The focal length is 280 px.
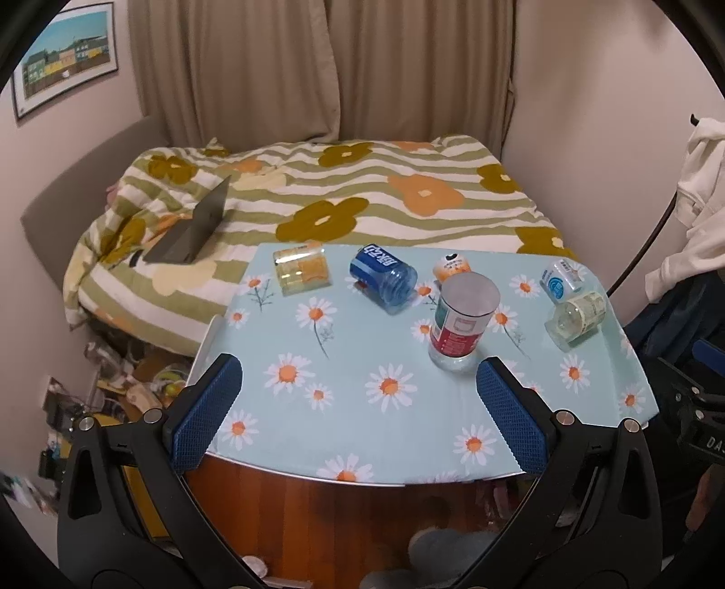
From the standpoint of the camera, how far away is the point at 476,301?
0.266 meters

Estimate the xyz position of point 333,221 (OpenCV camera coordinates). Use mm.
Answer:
(-84, -174, 862)

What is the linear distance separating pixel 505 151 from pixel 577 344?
138.6 cm

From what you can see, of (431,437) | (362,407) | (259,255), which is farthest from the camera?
(259,255)

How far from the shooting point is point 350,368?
1.146ft

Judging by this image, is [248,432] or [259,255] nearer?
[248,432]

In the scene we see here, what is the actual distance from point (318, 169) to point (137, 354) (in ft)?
3.761

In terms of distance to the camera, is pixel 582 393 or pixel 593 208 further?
pixel 593 208

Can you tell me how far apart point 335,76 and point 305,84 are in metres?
0.196

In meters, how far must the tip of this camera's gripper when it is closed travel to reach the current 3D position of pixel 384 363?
0.238

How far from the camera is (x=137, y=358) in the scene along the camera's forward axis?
87.0 cm

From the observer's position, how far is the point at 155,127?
1.202m

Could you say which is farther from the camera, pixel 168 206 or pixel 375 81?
pixel 375 81

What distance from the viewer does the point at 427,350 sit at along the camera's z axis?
1.194ft

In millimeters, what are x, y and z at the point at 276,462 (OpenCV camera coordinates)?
(-96, 212, 257)

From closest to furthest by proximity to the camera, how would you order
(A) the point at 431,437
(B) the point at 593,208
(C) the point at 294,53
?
(A) the point at 431,437 < (B) the point at 593,208 < (C) the point at 294,53

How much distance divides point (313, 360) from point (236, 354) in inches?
4.48

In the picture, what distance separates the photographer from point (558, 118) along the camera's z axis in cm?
82.3

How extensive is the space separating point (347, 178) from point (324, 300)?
75.5 centimetres

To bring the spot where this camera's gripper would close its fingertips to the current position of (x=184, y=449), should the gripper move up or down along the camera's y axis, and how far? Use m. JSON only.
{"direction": "down", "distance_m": 0.018}

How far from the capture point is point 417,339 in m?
0.378

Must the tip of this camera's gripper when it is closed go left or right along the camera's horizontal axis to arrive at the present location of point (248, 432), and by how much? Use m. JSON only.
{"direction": "left", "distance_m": 0.136}

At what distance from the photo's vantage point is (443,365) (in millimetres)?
347

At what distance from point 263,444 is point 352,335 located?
19.1 cm

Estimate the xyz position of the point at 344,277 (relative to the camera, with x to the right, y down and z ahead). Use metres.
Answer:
(-0.027, 0.000, 0.462)

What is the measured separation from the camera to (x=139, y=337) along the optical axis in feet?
2.348

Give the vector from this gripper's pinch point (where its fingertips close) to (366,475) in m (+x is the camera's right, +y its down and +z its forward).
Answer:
(0.007, 0.183, 0.119)
